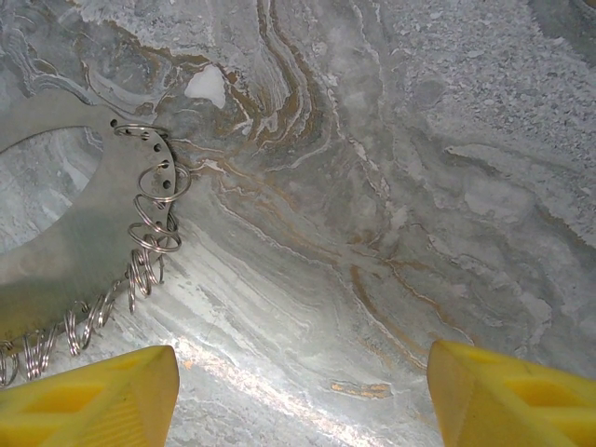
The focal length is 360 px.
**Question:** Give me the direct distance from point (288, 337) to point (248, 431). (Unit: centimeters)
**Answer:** 4.5

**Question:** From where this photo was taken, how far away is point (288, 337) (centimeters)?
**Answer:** 15.4

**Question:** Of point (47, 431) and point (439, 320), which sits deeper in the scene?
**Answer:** point (439, 320)

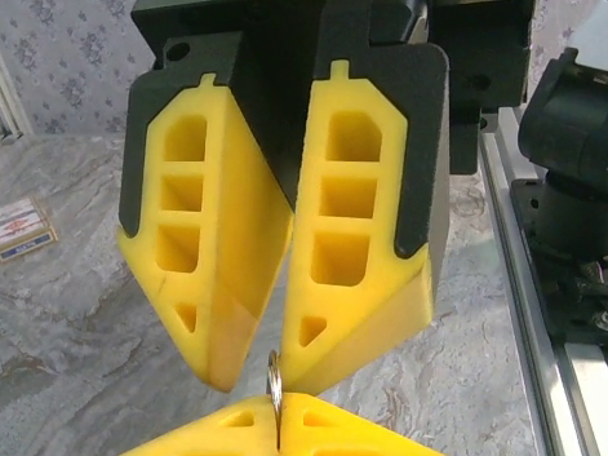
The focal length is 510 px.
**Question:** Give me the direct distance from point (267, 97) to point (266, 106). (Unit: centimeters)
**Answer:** 0.3

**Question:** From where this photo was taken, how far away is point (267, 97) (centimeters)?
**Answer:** 13.0

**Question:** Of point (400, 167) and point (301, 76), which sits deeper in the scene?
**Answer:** point (301, 76)

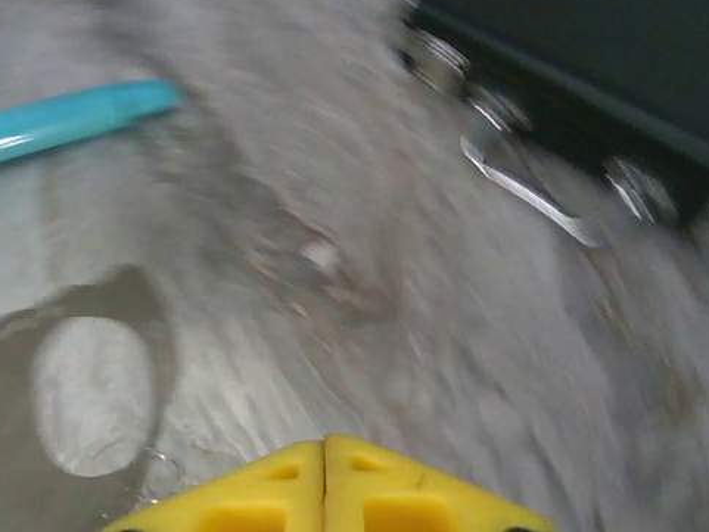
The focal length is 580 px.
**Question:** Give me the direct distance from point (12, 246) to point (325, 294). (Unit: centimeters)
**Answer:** 21.1

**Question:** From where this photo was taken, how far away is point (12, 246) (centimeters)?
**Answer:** 36.1

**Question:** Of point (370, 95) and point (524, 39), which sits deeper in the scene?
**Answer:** point (370, 95)

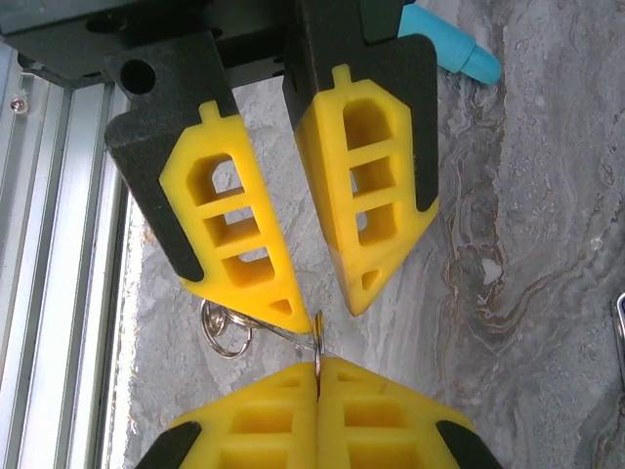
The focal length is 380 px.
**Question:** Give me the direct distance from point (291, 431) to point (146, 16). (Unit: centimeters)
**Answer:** 7.7

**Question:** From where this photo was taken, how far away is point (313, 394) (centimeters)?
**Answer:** 7.3

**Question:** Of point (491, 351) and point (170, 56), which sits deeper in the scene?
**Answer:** point (491, 351)

